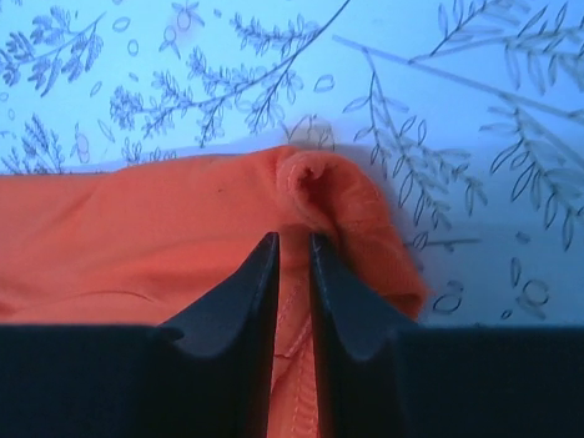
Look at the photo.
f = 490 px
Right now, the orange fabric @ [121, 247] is 97mm from the gripper tips.
